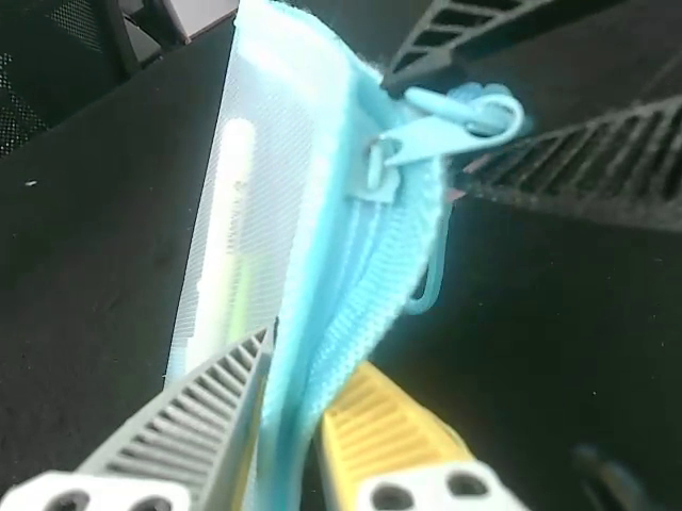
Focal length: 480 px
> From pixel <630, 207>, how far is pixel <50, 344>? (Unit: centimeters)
35.4 cm
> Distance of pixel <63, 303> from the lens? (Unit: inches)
13.7 in
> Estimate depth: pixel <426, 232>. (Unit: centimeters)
9.8 cm
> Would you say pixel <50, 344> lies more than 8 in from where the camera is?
yep
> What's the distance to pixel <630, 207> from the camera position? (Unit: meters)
0.083 m
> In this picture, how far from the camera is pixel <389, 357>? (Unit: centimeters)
26.3 cm
